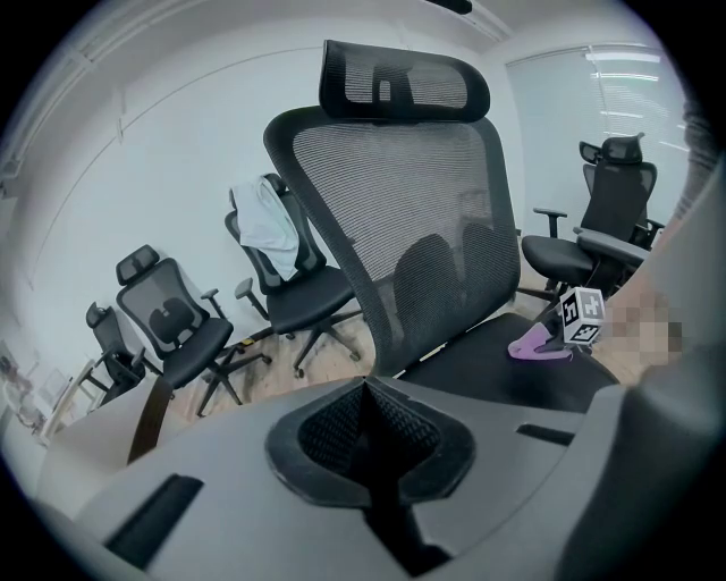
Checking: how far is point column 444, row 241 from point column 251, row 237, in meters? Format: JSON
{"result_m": 0.994}
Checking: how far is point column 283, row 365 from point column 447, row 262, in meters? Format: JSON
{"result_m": 1.181}
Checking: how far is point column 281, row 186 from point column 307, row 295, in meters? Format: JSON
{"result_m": 0.724}
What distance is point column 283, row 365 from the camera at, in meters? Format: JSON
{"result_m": 1.065}
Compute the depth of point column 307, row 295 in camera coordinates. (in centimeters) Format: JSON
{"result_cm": 88.4}
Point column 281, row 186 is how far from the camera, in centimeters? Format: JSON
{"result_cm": 92.6}
